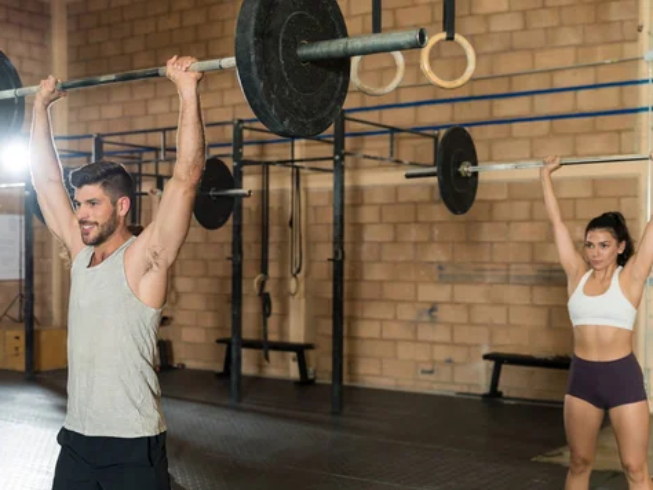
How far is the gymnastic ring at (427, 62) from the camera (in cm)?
408.2
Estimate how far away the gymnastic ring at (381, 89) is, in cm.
421.9
